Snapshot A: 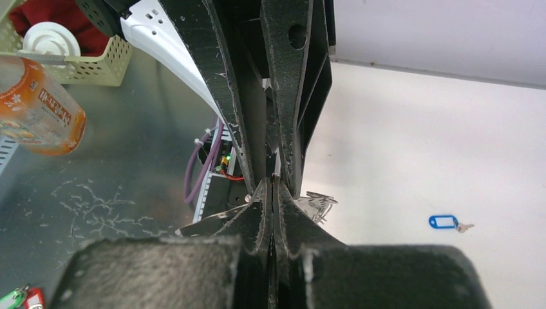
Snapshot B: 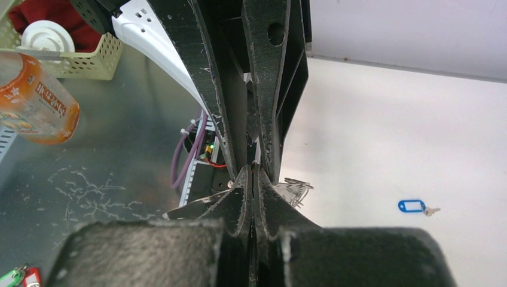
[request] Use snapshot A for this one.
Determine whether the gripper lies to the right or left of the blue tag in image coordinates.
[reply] left
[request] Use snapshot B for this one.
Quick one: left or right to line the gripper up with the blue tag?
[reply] right
